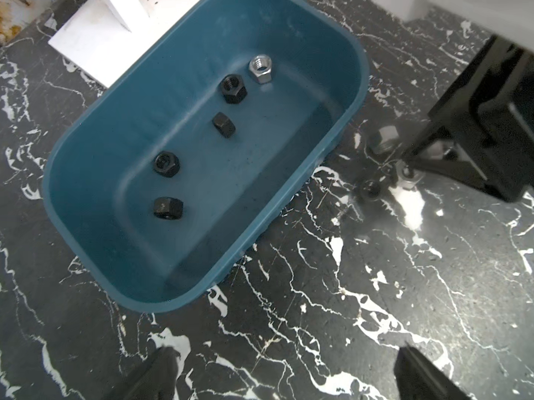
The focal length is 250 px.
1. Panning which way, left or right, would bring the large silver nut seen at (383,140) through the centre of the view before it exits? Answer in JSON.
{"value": "right"}
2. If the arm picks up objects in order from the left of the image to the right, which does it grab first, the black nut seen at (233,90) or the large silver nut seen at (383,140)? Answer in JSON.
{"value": "the black nut"}
